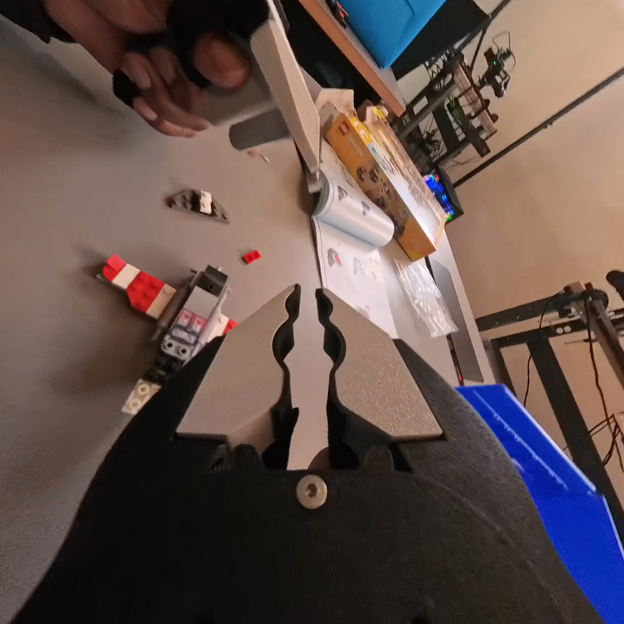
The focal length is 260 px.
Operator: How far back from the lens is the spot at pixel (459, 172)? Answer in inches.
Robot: 111.4 inches
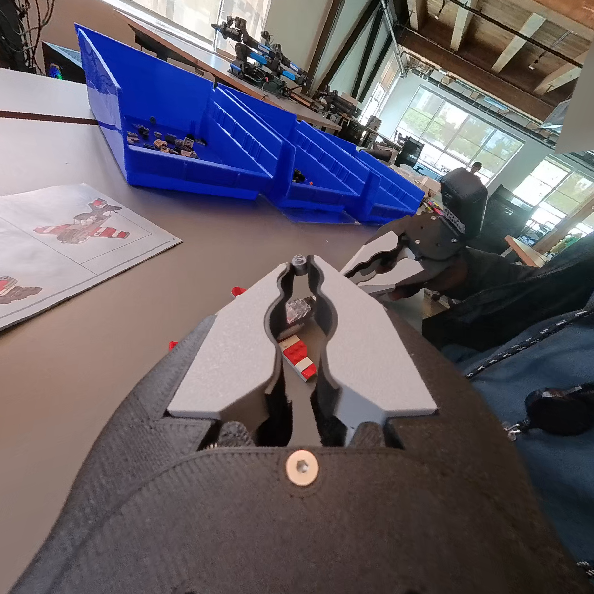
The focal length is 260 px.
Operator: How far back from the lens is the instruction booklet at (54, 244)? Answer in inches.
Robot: 8.7 inches
